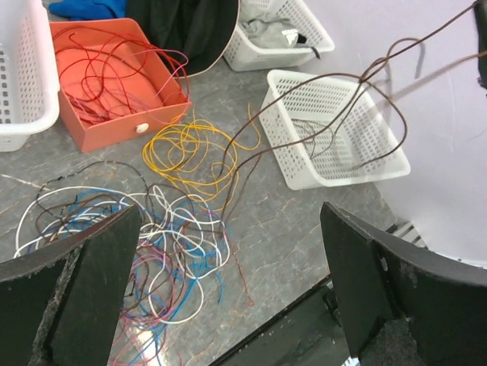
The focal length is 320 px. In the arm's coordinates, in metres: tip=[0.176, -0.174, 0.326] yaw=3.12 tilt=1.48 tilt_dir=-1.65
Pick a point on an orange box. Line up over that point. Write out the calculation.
Orange box: at (93, 136)
Spot straight below the gripper: (107, 315)
Gap right in the picture ≈ -0.072 m
Gap up in the picture ≈ 0.220 m
Picture right, in the arm's axes = (cos(yaw), sin(yaw)) = (cos(3.12), sin(3.12)) = (-1.000, 0.022)
Picture up, in the arm's axes = (-sin(yaw), cos(yaw)) = (-0.022, -1.000)
Move = gap right · picture right + gap up · picture up = -0.072 · (-1.000, 0.022) + 0.220 · (-0.022, -1.000) = (0.067, -0.222) m
Goal = tip + move = (0.176, -0.174) + (0.067, -0.222) = (0.243, -0.396) m
Length of the move = √(0.067² + (-0.222)²) = 0.232 m
Already lined up (within 0.02 m)? 0.232 ≥ 0.02, so no
